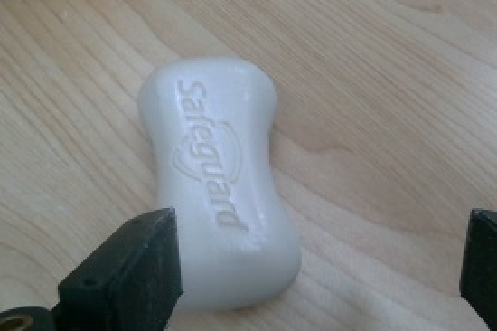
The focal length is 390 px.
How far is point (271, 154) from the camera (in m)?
0.162
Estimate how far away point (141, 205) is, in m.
0.151
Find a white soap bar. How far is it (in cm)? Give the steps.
Pixel: (206, 96)
Opposite edges: (199, 59), (246, 304)
Apparent size = √((246 − 199)² + (304 − 59)²) = 249 px
Real size ≈ 8.7 cm
Depth = focal length × real size / apparent size = 390 × 8.7 / 249 = 13.6 cm
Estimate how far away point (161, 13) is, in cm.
18.2
